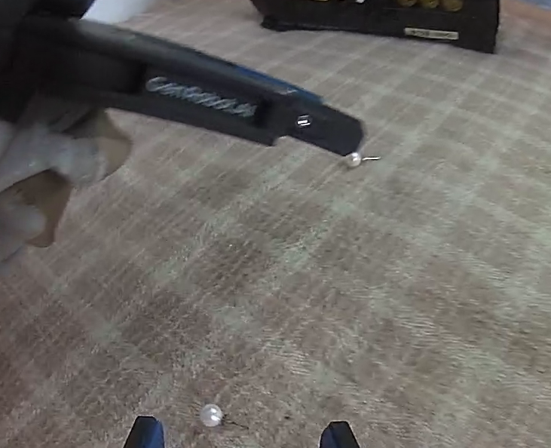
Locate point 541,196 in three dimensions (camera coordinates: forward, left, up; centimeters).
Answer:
(21.7, -14.0, 2.0)

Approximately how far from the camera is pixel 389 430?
0.144 meters

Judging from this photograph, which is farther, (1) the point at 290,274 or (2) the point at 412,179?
(2) the point at 412,179

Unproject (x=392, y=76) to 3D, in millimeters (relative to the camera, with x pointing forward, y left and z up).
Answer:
(326, -87, 111)

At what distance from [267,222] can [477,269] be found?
0.333ft

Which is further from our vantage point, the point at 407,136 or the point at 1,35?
the point at 407,136

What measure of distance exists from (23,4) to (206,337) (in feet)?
0.462

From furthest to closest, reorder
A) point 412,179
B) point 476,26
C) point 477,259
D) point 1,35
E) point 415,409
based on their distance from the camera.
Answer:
point 476,26, point 412,179, point 477,259, point 415,409, point 1,35

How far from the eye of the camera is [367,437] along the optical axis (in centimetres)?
14.3

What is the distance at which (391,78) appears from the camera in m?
0.324

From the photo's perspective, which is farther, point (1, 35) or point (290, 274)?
point (290, 274)

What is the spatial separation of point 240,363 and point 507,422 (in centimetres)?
10.3

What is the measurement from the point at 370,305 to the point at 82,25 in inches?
5.70

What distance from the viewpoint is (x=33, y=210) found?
0.154 metres

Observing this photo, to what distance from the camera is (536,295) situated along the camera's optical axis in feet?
0.570

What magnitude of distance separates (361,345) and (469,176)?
0.394 ft

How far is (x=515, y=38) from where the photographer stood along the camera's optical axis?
37.6 cm

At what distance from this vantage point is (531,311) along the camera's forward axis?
169 millimetres

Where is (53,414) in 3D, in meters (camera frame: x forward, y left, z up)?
(0.166, 0.093, -0.077)

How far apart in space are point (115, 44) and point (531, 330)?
176 millimetres

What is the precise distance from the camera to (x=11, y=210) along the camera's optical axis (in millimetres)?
149

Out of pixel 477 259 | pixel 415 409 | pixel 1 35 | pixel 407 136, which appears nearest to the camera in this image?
pixel 1 35

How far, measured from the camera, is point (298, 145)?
273 millimetres
